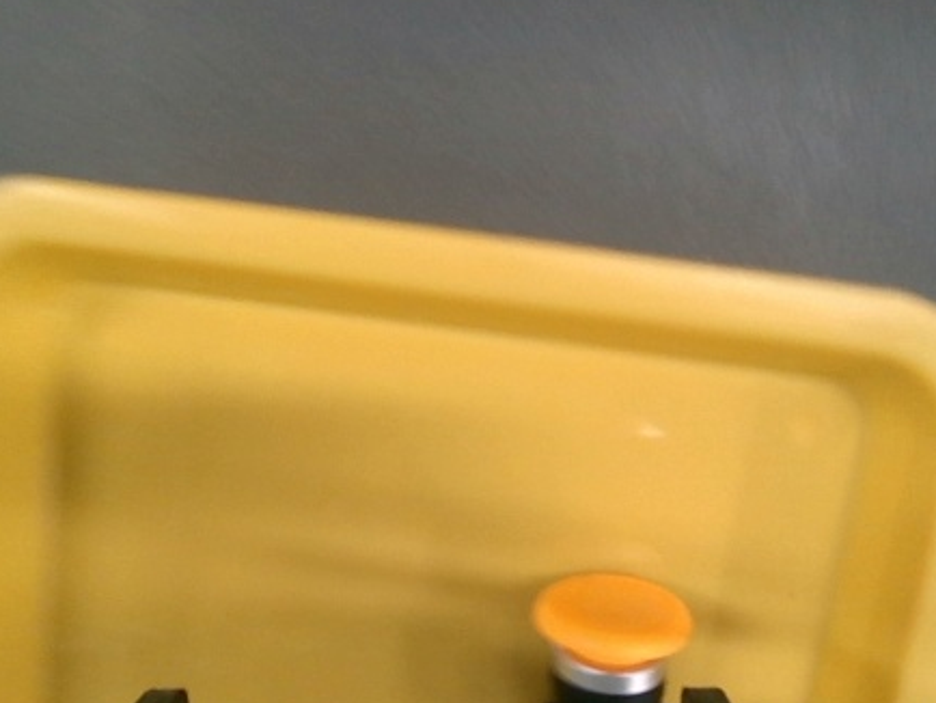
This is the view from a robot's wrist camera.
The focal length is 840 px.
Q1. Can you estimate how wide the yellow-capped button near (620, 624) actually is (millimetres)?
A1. Approximately 37 millimetres.

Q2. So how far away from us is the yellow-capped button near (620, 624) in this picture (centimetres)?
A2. Approximately 19.7 centimetres.

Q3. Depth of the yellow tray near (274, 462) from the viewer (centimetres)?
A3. Approximately 22.6 centimetres.

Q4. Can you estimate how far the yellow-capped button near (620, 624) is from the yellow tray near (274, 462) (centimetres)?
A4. Approximately 10.0 centimetres.

